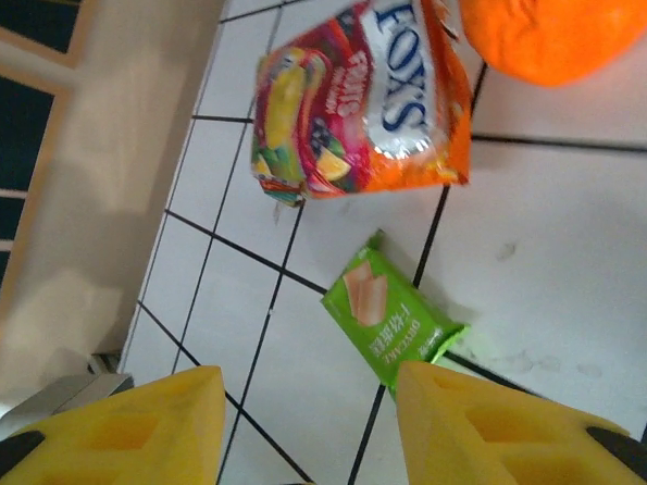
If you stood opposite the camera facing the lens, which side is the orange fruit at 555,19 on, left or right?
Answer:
Left
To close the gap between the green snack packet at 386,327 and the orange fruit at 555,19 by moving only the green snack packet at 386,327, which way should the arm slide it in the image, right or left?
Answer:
Right
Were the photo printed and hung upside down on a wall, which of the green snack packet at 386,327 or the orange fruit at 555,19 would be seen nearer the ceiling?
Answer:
The green snack packet
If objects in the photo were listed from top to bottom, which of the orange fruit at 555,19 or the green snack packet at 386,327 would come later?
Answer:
The green snack packet
